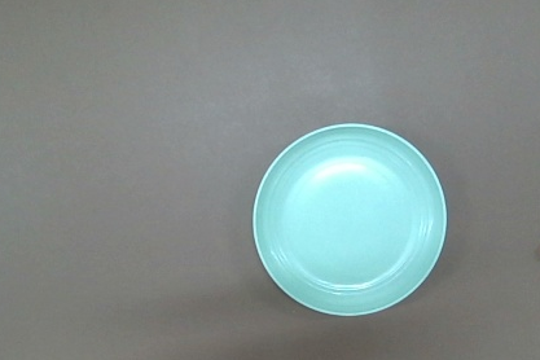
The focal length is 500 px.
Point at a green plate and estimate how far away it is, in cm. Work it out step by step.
Position in the image: (351, 214)
Opposite edges: (254, 220), (446, 220)
Size in the image = 446 - 254 = 192 px
Actual size ≈ 19.7 cm
Distance = focal length · actual size / size in the image = 500 · 19.7 / 192 = 51.3 cm
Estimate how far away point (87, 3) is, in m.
0.512
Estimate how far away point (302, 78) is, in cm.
52.0
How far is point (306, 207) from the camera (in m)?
0.530
